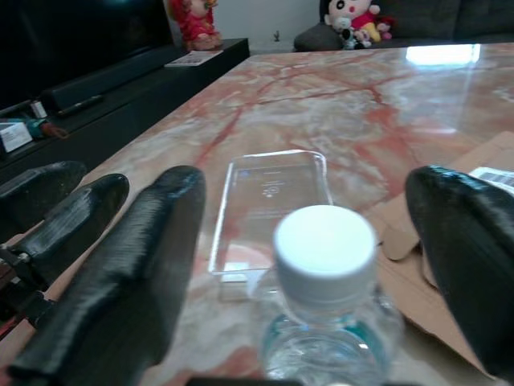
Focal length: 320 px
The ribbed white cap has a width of 2.4 cm.
